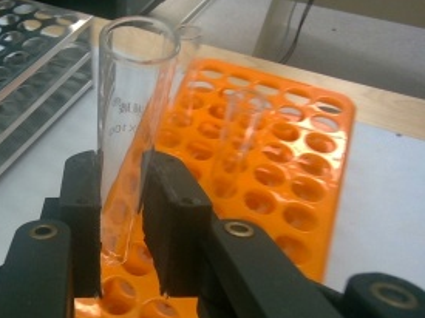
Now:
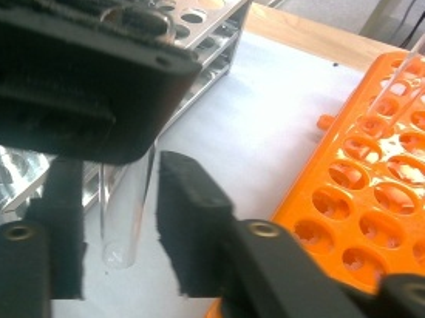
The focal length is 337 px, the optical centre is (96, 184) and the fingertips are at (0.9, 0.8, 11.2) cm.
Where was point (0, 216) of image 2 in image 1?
out of view
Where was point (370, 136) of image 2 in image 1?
[176, 128]
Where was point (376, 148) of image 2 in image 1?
[179, 137]
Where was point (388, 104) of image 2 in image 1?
[195, 100]
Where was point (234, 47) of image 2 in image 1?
[91, 63]
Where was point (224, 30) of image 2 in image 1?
[76, 50]
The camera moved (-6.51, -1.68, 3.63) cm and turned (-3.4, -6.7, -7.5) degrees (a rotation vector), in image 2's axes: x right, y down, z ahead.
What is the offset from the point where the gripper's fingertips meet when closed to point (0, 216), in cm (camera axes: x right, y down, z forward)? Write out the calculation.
Same point in image 1: out of view, so can't triangulate
Depth by eye ≈ 14.6 cm
Right of the camera = (x - centre x) · depth / focal length = (0 - 96) · 14.6 / 337 = -4.2 cm
Down from the camera = (y - centre y) · depth / focal length = (216 - 184) · 14.6 / 337 = 1.4 cm
From the fingertips = (right, down, depth) - fingertips = (-4.2, 1.4, 14.6) - (0.9, 0.8, 11.2) = (-5.1, 0.6, 3.4) cm
Would closing now pinch that exact spot? no
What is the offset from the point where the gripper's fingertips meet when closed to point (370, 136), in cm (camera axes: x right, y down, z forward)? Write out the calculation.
Same point in image 1: (176, 128)
Lens distortion: small
With the camera's turn undone = (176, 128) rotated by (3.4, 6.7, 7.5) degrees = (228, 119)
Disparity in x = 228 - 370 = -142 px
Pixels from centre = 228 - 96 = 132 px
Depth = (focal length · move right - pixels from centre · move ahead) / disparity = (337 · (-6.51) - 132 · 3.63) / (-142) = (-2193.87 - 479.16) / (-142) = -2673.03 / (-142) = 18.8 cm
Right of the camera ≈ 15.5 cm
Down from the camera ≈ -2.7 cm
From the fingertips = (right, down, depth) - fingertips = (15.5, -2.7, 18.8) - (0.9, 0.8, 11.2) = (14.6, -3.5, 7.6) cm
Would closing now pinch that exact spot? no
